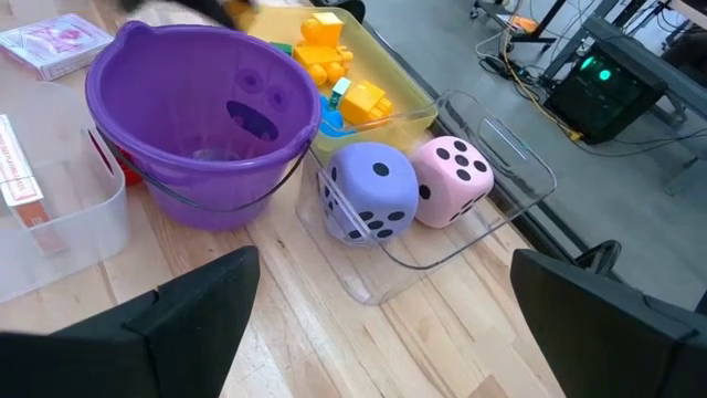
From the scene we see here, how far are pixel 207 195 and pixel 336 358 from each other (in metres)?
0.178

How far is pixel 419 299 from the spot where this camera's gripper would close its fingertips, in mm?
288

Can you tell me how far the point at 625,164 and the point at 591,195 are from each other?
0.644 metres

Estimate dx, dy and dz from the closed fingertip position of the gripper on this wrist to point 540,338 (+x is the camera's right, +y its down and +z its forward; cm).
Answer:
(3.8, 1.8, -1.6)

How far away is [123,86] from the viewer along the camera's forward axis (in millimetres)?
276

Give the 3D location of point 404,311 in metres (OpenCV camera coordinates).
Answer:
(0.052, 0.112, 0.364)

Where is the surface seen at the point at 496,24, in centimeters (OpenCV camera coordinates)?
(132.9, -163.2, 332.0)

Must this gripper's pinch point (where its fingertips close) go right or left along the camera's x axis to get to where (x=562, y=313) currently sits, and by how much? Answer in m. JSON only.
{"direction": "right", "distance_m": 0.039}

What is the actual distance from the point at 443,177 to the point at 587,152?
8.533ft

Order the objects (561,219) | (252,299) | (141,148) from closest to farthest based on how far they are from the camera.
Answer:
(252,299) < (141,148) < (561,219)

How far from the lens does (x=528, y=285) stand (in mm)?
98

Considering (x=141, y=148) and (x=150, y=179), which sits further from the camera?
(x=150, y=179)

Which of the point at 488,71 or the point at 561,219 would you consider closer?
the point at 561,219

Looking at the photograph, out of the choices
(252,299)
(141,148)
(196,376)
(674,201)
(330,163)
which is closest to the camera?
(196,376)

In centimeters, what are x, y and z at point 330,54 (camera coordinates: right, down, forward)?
(-3.4, -21.8, 53.8)

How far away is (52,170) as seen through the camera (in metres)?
0.335

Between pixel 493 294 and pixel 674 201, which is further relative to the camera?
pixel 674 201

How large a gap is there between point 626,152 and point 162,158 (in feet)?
10.711

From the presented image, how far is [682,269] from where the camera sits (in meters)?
1.992

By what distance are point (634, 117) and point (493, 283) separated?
2.690 metres

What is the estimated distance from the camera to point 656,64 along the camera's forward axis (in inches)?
88.85

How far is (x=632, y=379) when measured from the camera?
0.219 feet

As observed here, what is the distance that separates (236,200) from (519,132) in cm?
242.9

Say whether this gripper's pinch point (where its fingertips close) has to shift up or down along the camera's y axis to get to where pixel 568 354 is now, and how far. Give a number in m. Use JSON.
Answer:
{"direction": "down", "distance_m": 0.017}

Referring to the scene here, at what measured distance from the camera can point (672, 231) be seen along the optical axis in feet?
7.186

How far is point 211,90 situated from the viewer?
0.351 meters

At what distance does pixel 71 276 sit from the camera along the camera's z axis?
11.34 inches
